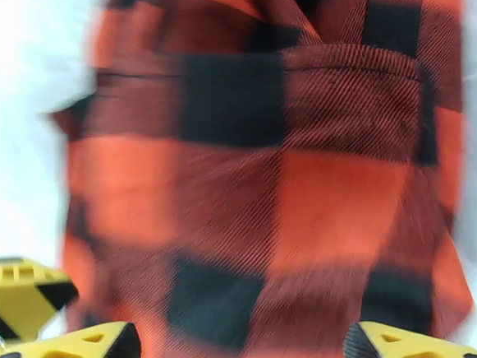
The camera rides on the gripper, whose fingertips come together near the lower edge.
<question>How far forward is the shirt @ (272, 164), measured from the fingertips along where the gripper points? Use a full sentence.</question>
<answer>The approach depth from the fingertips to the shirt @ (272, 164) is about 4.8cm.</answer>
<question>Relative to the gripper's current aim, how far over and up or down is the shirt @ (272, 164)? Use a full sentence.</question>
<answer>To aim the arm at the shirt @ (272, 164), jog it 0.9cm right and 3.2cm up.</answer>
